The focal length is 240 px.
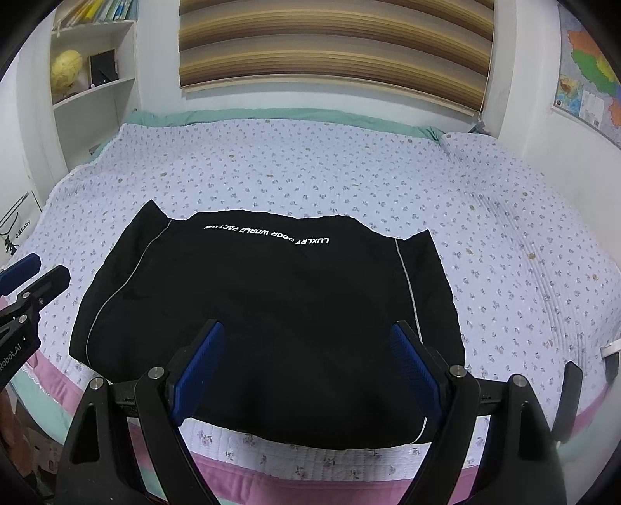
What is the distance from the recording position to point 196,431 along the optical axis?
0.184 m

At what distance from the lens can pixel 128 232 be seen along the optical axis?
1.032ft

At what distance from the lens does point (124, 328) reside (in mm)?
203

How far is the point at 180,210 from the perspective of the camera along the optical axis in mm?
466

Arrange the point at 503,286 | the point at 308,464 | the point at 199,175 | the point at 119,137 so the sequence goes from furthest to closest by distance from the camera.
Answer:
the point at 119,137
the point at 199,175
the point at 503,286
the point at 308,464

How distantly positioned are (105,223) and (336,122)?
88.5 centimetres

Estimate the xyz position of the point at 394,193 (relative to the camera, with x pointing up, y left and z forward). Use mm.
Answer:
(169, -216, 561)

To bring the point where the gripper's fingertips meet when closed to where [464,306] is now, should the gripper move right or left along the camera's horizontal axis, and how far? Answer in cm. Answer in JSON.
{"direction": "right", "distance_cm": 24.4}

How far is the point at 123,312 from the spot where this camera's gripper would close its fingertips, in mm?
239

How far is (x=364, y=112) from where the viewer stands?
0.898 metres

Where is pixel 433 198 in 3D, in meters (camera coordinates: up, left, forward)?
(0.164, -0.327, 0.558)

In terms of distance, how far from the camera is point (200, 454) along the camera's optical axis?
168 millimetres

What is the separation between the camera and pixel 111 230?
1.361 ft

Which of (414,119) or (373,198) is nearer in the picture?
(373,198)

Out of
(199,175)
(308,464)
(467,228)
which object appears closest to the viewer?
(308,464)

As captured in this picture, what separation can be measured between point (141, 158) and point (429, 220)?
99.9cm

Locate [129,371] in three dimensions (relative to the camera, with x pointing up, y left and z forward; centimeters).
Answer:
(-11.1, 18.0, 17.3)

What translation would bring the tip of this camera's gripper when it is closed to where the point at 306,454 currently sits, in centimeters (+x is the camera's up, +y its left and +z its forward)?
(-15.4, 0.3, 5.2)

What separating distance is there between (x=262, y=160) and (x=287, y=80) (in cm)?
47.8

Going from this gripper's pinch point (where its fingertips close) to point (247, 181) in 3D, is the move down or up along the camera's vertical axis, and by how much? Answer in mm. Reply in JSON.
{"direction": "up", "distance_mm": 233}

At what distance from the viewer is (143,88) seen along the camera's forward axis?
30.43 inches

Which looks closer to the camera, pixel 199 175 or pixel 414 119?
pixel 199 175

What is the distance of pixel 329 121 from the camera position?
863 mm

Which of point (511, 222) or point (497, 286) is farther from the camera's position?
point (511, 222)

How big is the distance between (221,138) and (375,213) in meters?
0.647

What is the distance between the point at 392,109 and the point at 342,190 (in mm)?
663

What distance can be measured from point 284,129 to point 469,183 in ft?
2.253
